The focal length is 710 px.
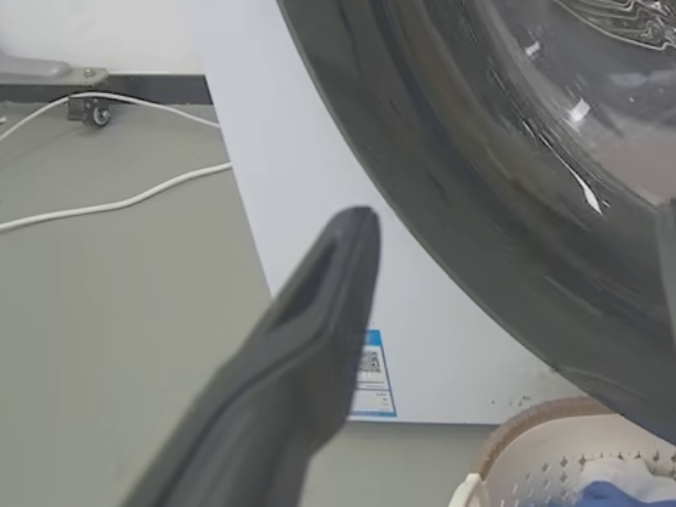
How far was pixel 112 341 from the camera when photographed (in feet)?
2.688

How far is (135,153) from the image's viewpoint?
1109mm

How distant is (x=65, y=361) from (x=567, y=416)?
1.784 feet

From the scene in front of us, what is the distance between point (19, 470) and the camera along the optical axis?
28.36 inches

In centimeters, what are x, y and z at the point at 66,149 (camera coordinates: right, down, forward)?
(-37.7, -15.4, 114.5)

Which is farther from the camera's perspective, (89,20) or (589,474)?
(89,20)

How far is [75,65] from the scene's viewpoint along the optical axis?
1204 millimetres

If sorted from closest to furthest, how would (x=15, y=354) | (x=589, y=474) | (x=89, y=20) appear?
(x=589, y=474), (x=15, y=354), (x=89, y=20)

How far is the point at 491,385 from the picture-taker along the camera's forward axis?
557 millimetres

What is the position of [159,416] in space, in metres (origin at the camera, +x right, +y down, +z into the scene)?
(-0.153, 0.145, 0.726)

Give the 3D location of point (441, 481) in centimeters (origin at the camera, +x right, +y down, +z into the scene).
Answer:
(8.5, 18.8, 59.9)

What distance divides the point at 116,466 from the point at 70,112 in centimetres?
67.7

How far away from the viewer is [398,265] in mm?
490

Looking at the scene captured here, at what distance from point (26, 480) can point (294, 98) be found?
0.462m

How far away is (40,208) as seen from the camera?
40.82 inches

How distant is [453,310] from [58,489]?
1.278 ft

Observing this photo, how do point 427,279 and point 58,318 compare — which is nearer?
point 427,279

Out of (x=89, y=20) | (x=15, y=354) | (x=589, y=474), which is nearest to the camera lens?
(x=589, y=474)

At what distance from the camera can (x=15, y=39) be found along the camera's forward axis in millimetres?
1205

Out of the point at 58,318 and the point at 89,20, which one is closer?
the point at 58,318

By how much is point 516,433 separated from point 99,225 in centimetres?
68.7

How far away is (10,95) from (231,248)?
567 mm

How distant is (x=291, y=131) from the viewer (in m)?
0.442
